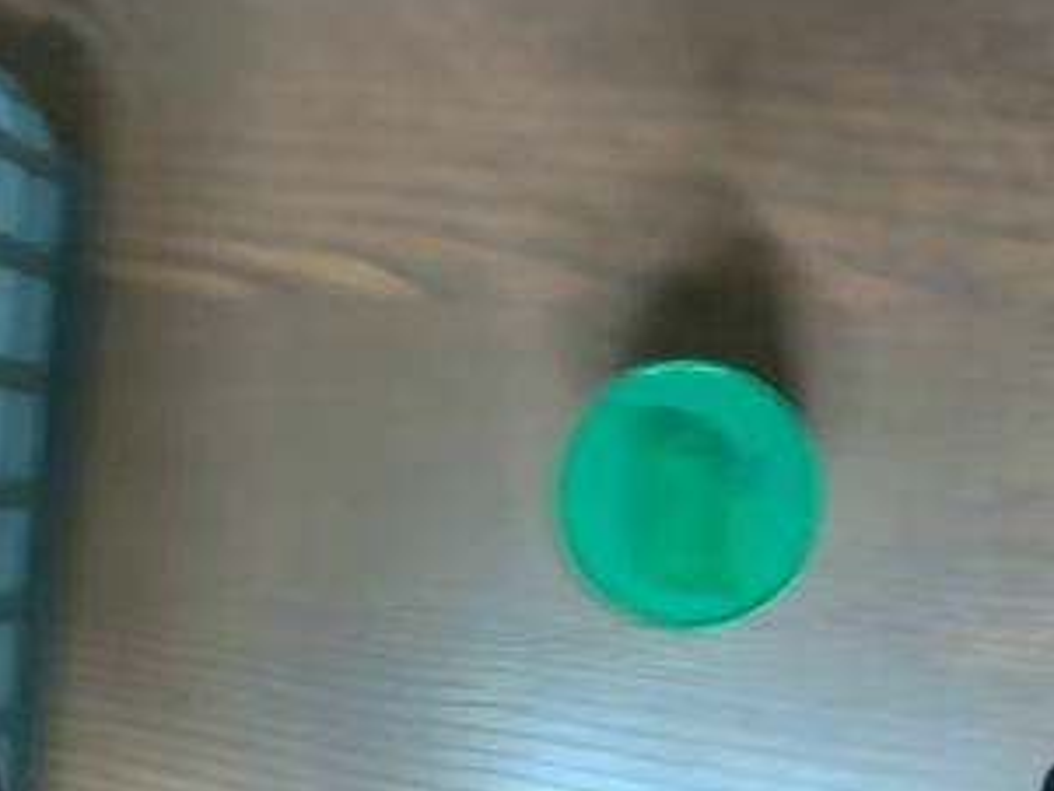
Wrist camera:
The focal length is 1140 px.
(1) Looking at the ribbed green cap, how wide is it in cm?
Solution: It measures about 6.2 cm.
